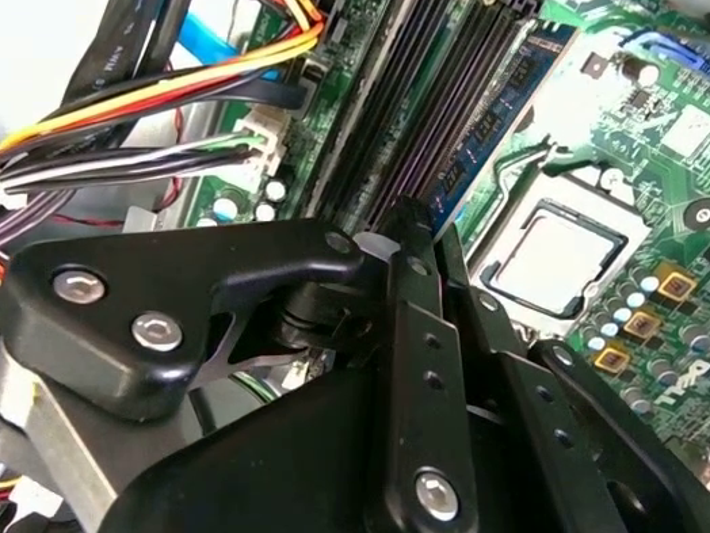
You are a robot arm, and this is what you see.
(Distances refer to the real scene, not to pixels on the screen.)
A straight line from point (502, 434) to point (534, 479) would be 14 mm long.
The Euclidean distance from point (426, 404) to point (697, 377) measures 186 mm.
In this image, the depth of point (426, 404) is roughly 80 mm.
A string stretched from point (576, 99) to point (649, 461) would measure 108 mm.
